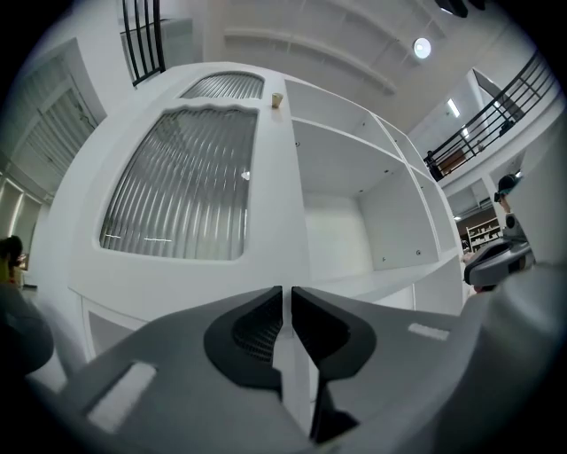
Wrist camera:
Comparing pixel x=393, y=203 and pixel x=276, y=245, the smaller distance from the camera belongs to pixel x=276, y=245.
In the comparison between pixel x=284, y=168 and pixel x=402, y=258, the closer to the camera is pixel x=284, y=168.
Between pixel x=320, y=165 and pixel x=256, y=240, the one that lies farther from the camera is pixel x=320, y=165.
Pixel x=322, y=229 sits 43cm from the camera.
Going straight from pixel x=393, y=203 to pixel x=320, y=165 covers 28cm.
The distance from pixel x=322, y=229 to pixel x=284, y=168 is 31cm.
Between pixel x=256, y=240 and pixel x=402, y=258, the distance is 45cm.
